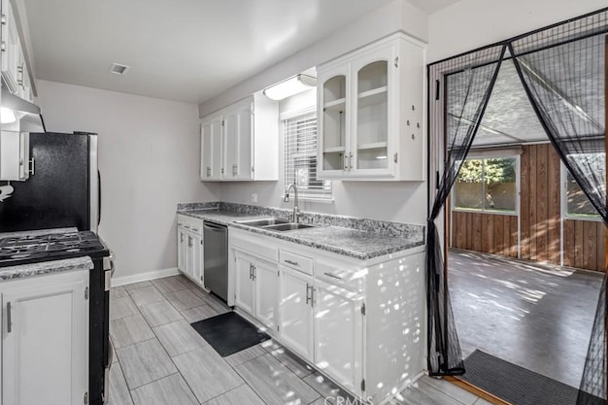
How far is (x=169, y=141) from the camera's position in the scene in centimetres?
461

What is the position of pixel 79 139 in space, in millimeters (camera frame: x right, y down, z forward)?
(-2109, -592, 3009)

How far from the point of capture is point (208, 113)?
4579mm

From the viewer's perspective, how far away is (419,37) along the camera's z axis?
7.19ft

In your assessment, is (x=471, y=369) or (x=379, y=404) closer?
(x=379, y=404)

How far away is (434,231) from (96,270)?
216 cm

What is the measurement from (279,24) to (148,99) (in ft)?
9.15

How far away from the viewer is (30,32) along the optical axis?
8.30 ft

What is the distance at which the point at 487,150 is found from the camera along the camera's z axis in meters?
6.92

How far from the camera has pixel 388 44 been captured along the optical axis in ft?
7.03

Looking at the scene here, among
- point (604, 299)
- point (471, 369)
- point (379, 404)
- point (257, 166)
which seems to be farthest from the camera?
point (257, 166)

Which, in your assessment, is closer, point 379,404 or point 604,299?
point 604,299

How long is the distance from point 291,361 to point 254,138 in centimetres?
233

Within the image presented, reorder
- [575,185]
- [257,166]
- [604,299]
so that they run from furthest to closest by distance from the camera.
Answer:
1. [575,185]
2. [257,166]
3. [604,299]

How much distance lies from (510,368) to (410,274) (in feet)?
3.52

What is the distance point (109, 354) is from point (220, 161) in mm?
2652

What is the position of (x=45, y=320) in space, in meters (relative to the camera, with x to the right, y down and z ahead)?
(-1.34, 0.61, 1.66)

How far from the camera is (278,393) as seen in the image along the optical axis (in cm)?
206

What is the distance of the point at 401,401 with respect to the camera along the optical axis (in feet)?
6.57

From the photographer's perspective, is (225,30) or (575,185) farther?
(575,185)

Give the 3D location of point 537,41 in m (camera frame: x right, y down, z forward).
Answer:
(1.27, -0.88, 1.75)

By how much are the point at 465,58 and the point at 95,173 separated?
3.28 m

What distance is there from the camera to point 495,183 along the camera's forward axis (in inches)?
268
